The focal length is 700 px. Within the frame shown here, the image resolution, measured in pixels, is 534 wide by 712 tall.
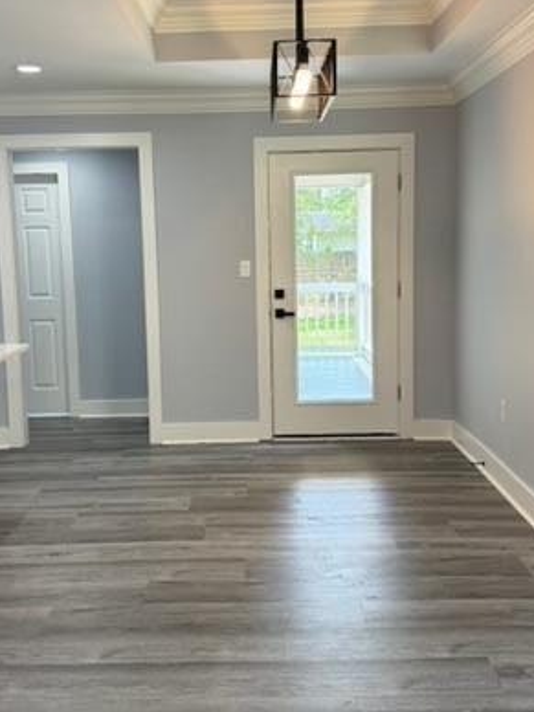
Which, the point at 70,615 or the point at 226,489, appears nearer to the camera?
the point at 70,615

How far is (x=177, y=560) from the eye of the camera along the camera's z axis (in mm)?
3229

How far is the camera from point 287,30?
157 inches

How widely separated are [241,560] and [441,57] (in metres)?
3.02

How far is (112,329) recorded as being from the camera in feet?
19.9

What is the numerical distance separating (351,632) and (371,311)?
2.81 m

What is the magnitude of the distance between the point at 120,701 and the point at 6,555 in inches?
52.6

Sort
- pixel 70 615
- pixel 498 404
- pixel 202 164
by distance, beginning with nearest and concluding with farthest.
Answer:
pixel 70 615, pixel 498 404, pixel 202 164

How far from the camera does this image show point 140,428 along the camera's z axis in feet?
18.7

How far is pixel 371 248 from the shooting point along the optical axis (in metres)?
4.96

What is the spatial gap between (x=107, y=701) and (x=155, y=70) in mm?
3394

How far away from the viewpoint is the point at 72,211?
233 inches

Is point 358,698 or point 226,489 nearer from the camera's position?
point 358,698

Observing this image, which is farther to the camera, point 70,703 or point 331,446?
point 331,446

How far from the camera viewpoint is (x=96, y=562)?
3.23 meters

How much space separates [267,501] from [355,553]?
79 centimetres

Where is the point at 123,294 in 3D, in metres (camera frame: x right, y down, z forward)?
(-1.24, -0.54, 6.00)

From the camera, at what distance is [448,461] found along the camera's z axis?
15.1ft

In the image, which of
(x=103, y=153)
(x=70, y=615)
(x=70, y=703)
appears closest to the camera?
(x=70, y=703)

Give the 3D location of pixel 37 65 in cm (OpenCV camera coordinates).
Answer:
(-131, -167, 391)

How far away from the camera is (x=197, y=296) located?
5.03 meters

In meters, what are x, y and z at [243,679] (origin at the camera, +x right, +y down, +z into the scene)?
(-0.08, 1.06, 2.33)

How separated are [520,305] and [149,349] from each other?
8.56 ft
